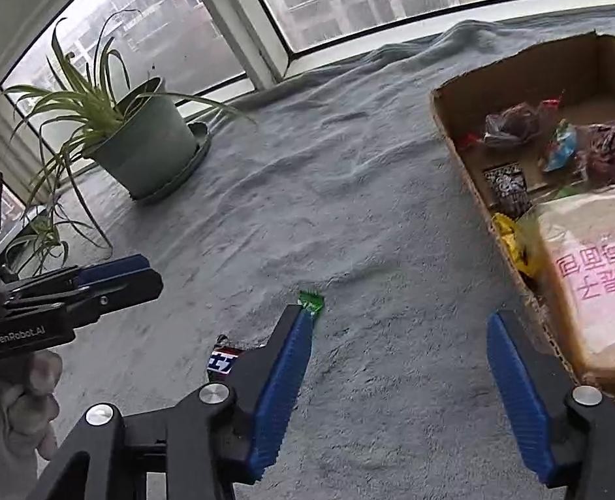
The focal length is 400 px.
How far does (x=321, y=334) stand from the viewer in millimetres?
278

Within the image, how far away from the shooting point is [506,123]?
25.3 centimetres

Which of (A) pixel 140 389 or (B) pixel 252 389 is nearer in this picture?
(B) pixel 252 389

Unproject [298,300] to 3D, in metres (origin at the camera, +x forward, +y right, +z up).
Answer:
(0.306, -0.007, -0.038)

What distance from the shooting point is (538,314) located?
0.150m

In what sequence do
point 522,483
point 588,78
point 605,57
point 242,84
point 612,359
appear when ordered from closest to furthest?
point 612,359 → point 522,483 → point 605,57 → point 588,78 → point 242,84

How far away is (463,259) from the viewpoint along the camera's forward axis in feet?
0.837

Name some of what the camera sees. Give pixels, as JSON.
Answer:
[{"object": "bar", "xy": [222, 362]}, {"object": "green packet", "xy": [311, 303]}]

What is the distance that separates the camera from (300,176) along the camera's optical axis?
15.57 inches

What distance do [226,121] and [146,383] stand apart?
0.382 meters

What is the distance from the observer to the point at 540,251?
192 mm

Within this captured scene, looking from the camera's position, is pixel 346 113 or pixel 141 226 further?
pixel 141 226

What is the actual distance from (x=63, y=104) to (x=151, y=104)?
116mm

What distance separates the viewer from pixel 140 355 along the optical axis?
1.198 feet

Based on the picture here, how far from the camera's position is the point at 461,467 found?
18.3 centimetres

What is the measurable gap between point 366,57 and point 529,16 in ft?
0.708

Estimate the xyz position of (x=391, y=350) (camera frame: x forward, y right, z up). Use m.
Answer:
(0.246, 0.051, -0.064)

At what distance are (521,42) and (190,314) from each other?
0.452 meters
